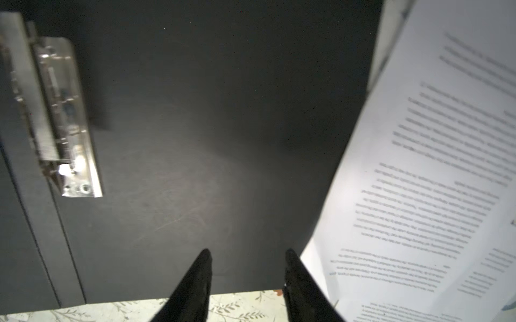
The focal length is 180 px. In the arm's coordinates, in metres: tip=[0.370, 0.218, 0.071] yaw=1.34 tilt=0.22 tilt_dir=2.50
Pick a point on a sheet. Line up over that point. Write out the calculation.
Sheet: at (414, 236)
Going straight down, the gripper lands at: (241, 202)
Error right in the image ≈ 0.172 m
Error up in the image ≈ -0.047 m
Image right, in the arm's axes = (cos(yaw), sin(yaw)) = (cos(1.34), sin(1.34)) = (0.229, 0.973)
Image up, in the arm's axes = (-sin(yaw), cos(yaw)) = (-0.973, 0.229)
Move = error right × image right + error up × image up = 0.172 × (0.229, 0.973) + (-0.047) × (-0.973, 0.229) = (0.085, 0.157) m
Target = tip + move = (0.370, 0.218) + (0.085, 0.157) = (0.455, 0.375) m
Length of the move = √(0.085² + 0.157²) = 0.179 m
Lined up before moving (within 0.02 m)? 0.179 ≥ 0.02, so no
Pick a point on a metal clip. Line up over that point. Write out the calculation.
Metal clip: at (38, 57)
Going straight down, the gripper lands at: (241, 202)
Error right in the image ≈ -0.122 m
Error up in the image ≈ 0.101 m
Image right, in the arm's axes = (cos(yaw), sin(yaw)) = (cos(1.34), sin(1.34)) = (0.229, 0.973)
Image up, in the arm's axes = (-sin(yaw), cos(yaw)) = (-0.973, 0.229)
Move = error right × image right + error up × image up = -0.122 × (0.229, 0.973) + 0.101 × (-0.973, 0.229) = (-0.126, -0.096) m
Target = tip + move = (0.370, 0.218) + (-0.126, -0.096) = (0.244, 0.122) m
Length of the move = √((-0.126)² + (-0.096)²) = 0.158 m
Lined up before moving (within 0.02 m)? 0.158 ≥ 0.02, so no
